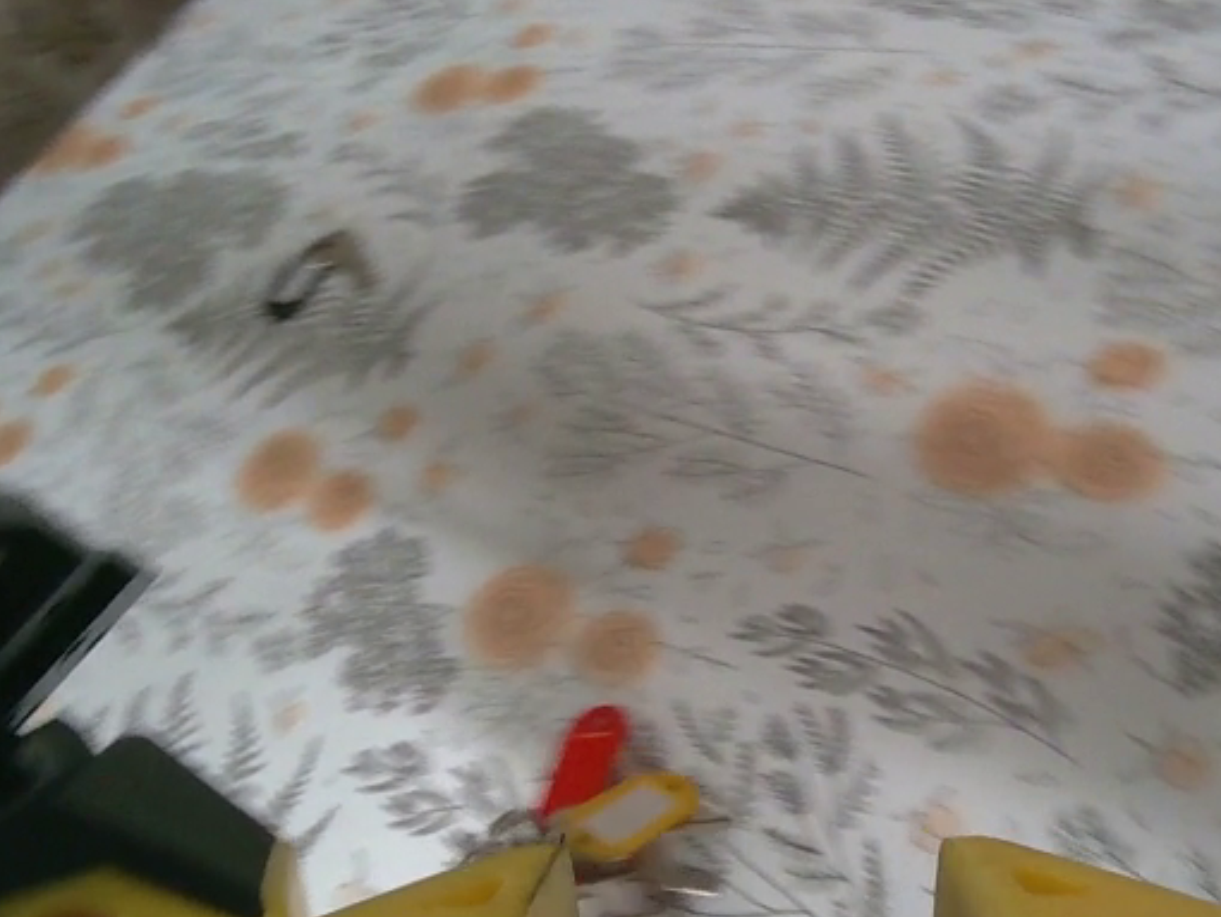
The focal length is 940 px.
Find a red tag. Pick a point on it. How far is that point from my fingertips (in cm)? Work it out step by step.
Where the fingertips would meet: pixel (756, 882), depth ~ 9.3 cm
Red tag: pixel (585, 764), depth ~ 28.4 cm
Forward = object depth - fingertip depth = 28.4 - 9.3 = 19.1 cm
Right of the fingertips ~ -5.0 cm
Down from the fingertips ~ 3.7 cm
Distance = sqrt(forward**2 + right**2 + down**2) = sqrt(19.1**2 + (-5.0)**2 + 3.7**2) = 20.1 cm
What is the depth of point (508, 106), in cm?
48.2
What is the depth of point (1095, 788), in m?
0.259
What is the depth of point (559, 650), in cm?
32.3
